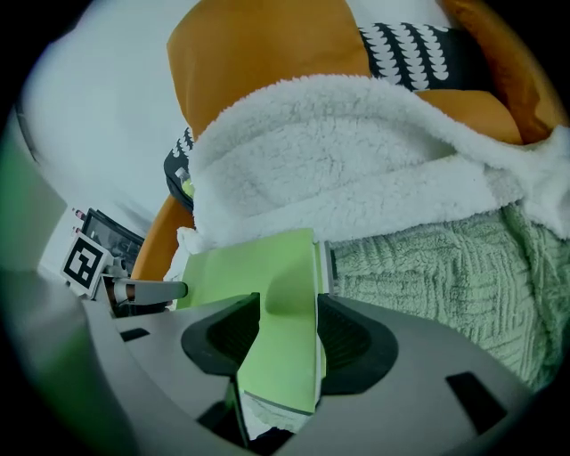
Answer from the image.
Is the camera closer to the spot at x=289, y=198 than to the spot at x=357, y=215? Answer in JSON.
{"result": false}
Is the camera closer to the spot at x=273, y=352 than to the spot at x=408, y=232? Answer in JSON.
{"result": true}
Is the camera closer to the spot at x=332, y=127 than to the spot at x=211, y=118? Answer in JSON.
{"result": true}
Tell me how far into the scene the spot at x=354, y=164 sits, measured from the camera. Answer in mm. Answer in JSON.
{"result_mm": 120}
